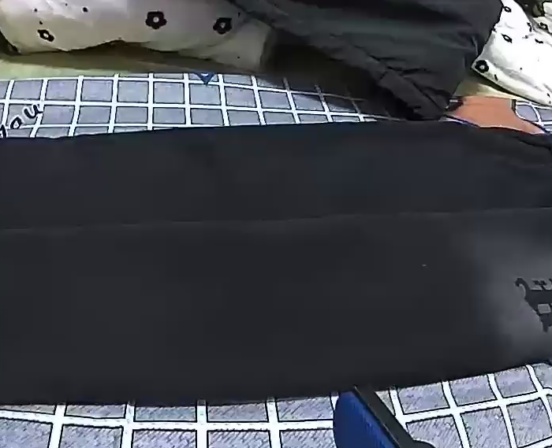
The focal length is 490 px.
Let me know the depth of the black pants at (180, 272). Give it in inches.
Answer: 12.9
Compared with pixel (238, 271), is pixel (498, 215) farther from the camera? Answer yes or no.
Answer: yes
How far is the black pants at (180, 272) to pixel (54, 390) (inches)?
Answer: 4.6
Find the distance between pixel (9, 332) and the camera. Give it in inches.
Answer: 10.6
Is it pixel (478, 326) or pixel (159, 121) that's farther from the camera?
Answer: pixel (159, 121)
